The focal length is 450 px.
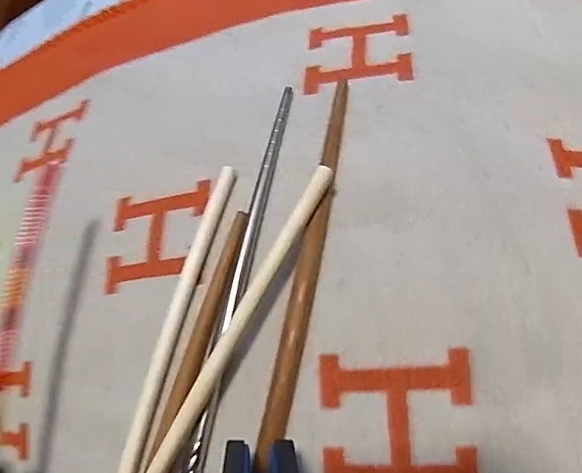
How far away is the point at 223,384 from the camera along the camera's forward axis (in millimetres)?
139

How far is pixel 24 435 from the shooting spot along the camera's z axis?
0.509ft

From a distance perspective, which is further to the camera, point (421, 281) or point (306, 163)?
point (306, 163)

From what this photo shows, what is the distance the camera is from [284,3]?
21.7cm

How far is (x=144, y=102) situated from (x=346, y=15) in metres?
0.11

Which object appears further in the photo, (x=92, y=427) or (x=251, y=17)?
(x=251, y=17)

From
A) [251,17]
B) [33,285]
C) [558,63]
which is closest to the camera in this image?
[558,63]

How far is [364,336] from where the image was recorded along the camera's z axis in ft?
0.43

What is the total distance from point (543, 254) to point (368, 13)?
137 millimetres

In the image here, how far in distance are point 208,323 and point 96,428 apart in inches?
2.41

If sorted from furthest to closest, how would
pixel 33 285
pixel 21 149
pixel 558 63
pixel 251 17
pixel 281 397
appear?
pixel 21 149 > pixel 251 17 > pixel 33 285 > pixel 558 63 > pixel 281 397

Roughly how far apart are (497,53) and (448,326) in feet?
0.39

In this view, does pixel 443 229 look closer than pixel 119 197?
Yes

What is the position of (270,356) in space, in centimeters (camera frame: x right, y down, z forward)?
(-0.7, 3.8, 13.8)

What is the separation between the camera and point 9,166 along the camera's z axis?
240 mm

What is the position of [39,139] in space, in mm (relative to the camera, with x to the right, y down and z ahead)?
(-149, -66, 238)

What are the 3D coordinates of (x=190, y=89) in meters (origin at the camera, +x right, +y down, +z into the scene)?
(-0.047, -0.073, 0.207)

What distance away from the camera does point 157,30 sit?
0.797 ft

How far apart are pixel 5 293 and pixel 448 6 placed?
0.844 feet

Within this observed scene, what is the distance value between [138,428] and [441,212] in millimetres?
126

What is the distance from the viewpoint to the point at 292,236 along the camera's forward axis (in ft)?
0.49

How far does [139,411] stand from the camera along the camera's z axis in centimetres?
14.0

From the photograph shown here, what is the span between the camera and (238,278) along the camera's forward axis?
15.1cm
